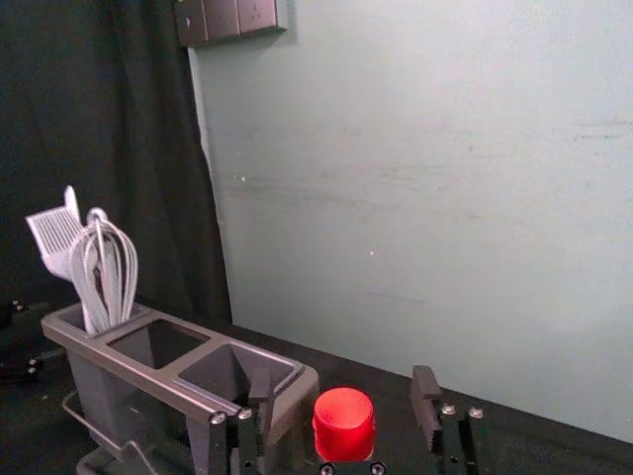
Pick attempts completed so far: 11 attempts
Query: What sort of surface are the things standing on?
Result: A dark, black surface.
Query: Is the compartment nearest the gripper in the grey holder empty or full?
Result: It looks empty.
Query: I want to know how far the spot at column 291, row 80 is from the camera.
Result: 77.7 centimetres
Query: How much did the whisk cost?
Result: Can't tell from the photo.
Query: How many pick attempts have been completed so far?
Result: So far, 11 pick attempts have been completed.
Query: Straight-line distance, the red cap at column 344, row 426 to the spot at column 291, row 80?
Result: 72.2 centimetres
